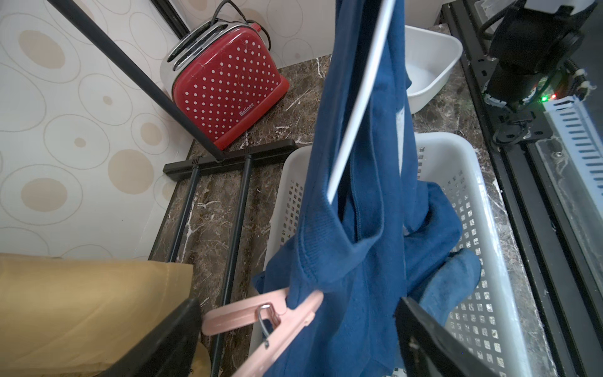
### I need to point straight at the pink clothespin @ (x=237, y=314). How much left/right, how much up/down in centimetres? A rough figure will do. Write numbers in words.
left: three centimetres / down: one centimetre

